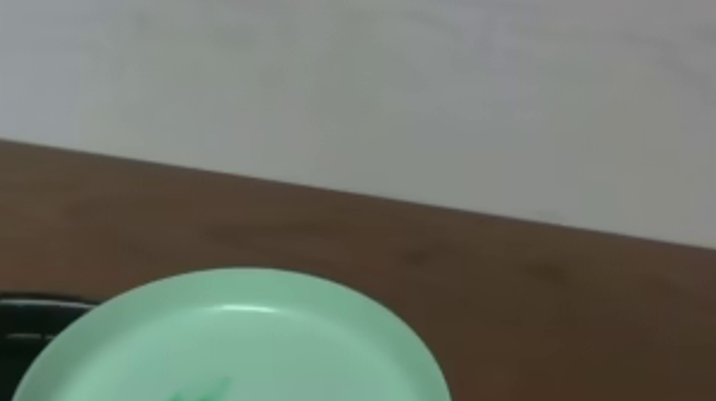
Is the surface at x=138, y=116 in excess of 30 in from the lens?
no
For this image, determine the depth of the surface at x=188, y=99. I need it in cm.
The depth is 60.7 cm.
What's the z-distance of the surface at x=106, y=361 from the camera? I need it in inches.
13.5 in or so.
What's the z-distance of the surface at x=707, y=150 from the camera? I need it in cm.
Roughly 58.5 cm.
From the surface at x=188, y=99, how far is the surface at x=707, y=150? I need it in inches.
Straight line: 14.7 in.
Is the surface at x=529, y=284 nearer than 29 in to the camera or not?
yes
